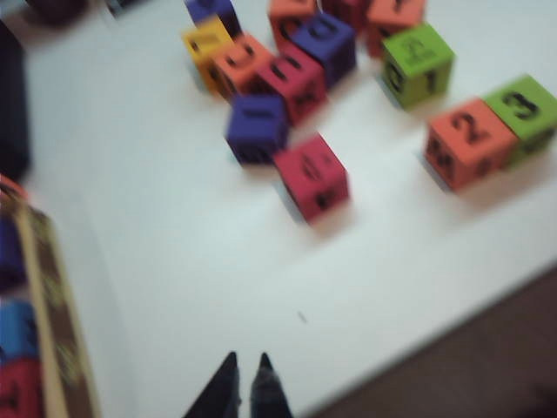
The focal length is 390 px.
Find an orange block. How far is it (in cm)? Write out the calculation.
Position in the image: (471, 143)
Edges: (442, 114), (491, 171)
Span in the image = √((491 − 442)² + (171 − 114)²) = 75 px
Physical span ≈ 6.8 cm
Depth = focal length × physical span ÷ span in the image = 390 × 6.8 ÷ 75 = 35.4 cm
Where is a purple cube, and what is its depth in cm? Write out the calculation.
Position in the image: (325, 38)
Edges: (309, 19), (350, 70)
Span in the image = √((350 − 309)² + (70 − 19)²) = 65 px
Physical span ≈ 7.0 cm
Depth = focal length × physical span ÷ span in the image = 390 × 7.0 ÷ 65 = 42.0 cm
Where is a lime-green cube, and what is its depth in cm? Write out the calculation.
Position in the image: (419, 57)
Edges: (384, 78), (451, 50)
Span in the image = √((451 − 384)² + (78 − 50)²) = 73 px
Physical span ≈ 7.0 cm
Depth = focal length × physical span ÷ span in the image = 390 × 7.0 ÷ 73 = 37.4 cm
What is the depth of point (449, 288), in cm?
33.4
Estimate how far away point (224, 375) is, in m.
0.086
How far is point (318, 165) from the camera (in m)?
0.354
